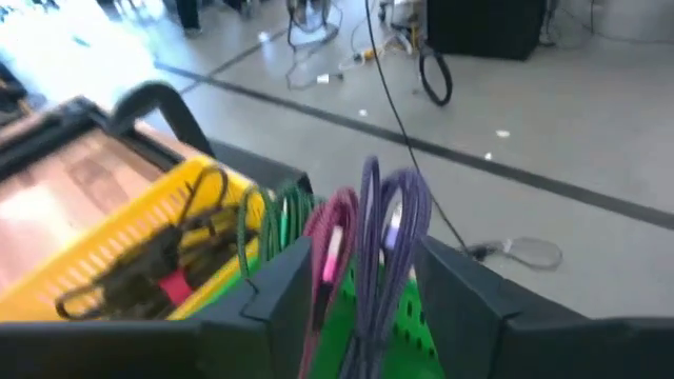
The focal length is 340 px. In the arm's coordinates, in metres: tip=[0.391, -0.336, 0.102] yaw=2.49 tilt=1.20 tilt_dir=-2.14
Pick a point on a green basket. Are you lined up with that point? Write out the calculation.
Green basket: pixel (415, 342)
Where the gripper would land if lowered vertically: (383, 320)
Gap right in the picture ≈ 0.012 m
Gap up in the picture ≈ 0.010 m, after correcting for the viewing angle (in raw pixels, the point is below the landing spot)
Picture right, in the arm's axes = (cos(yaw), sin(yaw)) = (cos(2.49), sin(2.49)) = (-0.795, 0.606)
Picture up, in the arm's axes = (-sin(yaw), cos(yaw)) = (-0.606, -0.795)
Move = gap right × picture right + gap up × picture up = 0.012 × (-0.795, 0.606) + 0.010 × (-0.606, -0.795) = (-0.016, -0.001) m
Goal = tip + move = (0.391, -0.336) + (-0.016, -0.001) = (0.375, -0.337) m
Length of the move = √((-0.016)² + (-0.001)²) = 0.016 m
Lined up (within 0.02 m)? 0.016 < 0.02, so yes
